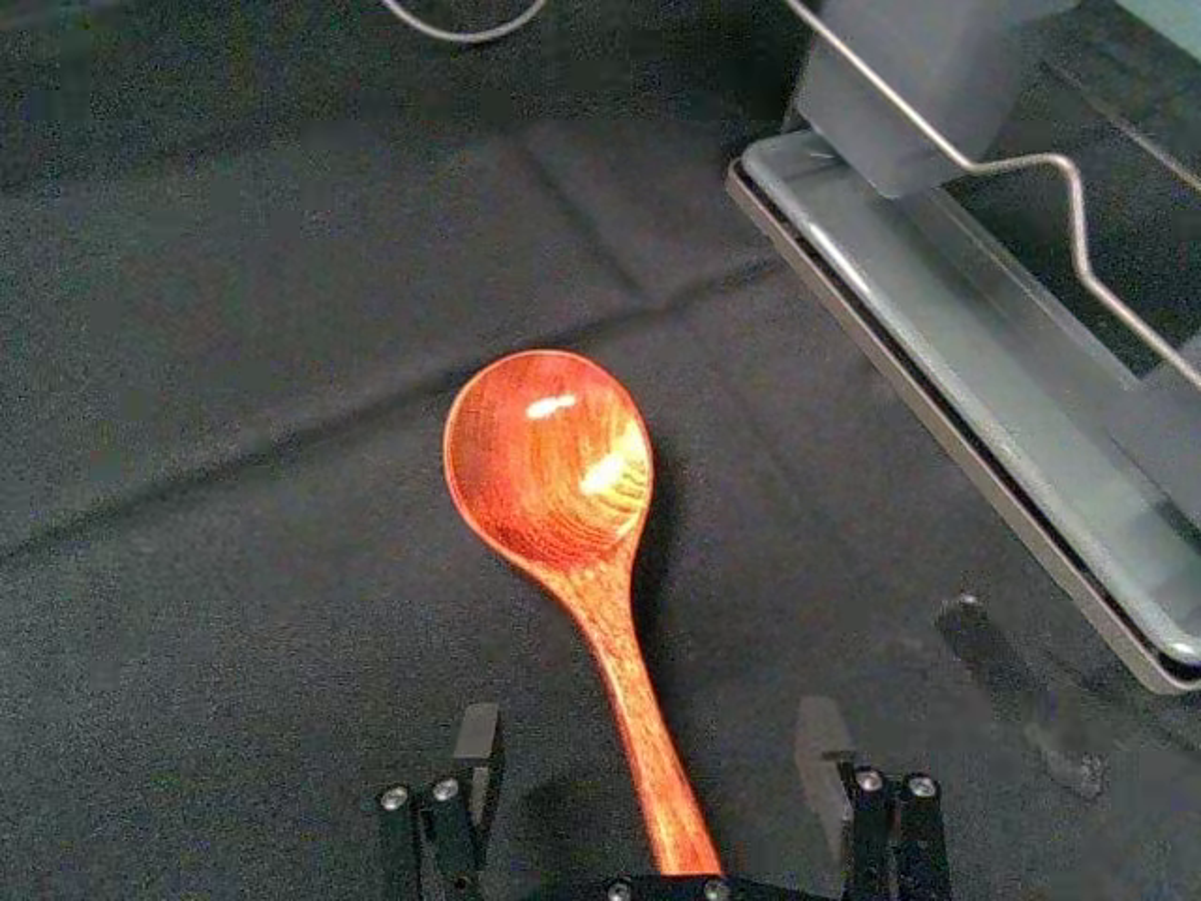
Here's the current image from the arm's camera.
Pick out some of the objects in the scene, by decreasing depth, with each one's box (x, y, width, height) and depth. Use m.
1. gray plastic tray: [741, 131, 460, 535]; 0.253 m
2. wooden spoon: [443, 351, 278, 524]; 0.229 m

